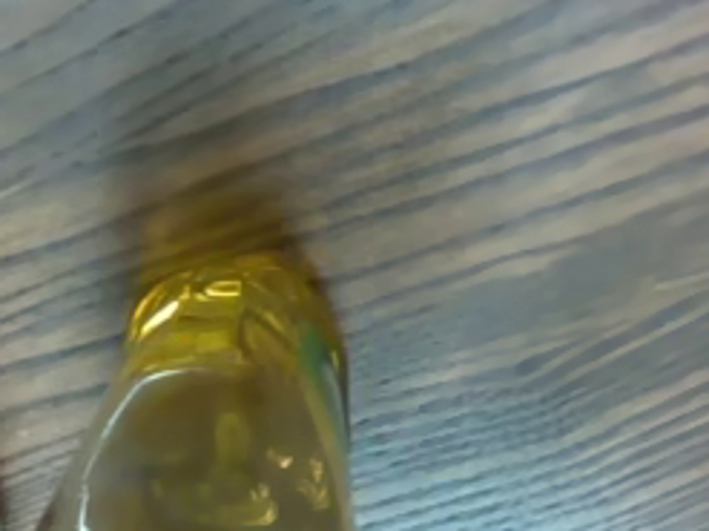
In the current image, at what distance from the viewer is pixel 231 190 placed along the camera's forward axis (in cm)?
18.7

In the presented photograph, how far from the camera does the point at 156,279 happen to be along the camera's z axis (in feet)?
0.62

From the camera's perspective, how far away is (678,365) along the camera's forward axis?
20.1cm

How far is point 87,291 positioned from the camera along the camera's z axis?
190mm

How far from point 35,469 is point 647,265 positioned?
0.14 meters

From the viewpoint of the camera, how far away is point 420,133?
18.7 cm

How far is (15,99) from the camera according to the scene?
0.18m

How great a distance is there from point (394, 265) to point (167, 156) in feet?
0.17

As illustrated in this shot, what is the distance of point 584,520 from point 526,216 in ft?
0.23

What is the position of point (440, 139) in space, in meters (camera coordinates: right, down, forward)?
(0.016, -0.024, 0.187)

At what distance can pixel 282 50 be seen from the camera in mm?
182

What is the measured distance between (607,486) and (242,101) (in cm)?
11.4

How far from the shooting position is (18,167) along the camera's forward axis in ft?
0.60

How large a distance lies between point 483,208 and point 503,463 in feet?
0.19

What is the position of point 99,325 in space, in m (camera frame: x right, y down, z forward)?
(-0.054, 0.013, 0.192)

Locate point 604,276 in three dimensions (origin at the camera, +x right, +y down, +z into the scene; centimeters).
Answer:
(5.1, 0.3, 19.6)

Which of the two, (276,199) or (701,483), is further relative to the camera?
(701,483)

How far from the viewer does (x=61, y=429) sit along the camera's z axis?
196 millimetres

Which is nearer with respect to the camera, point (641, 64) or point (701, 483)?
point (641, 64)
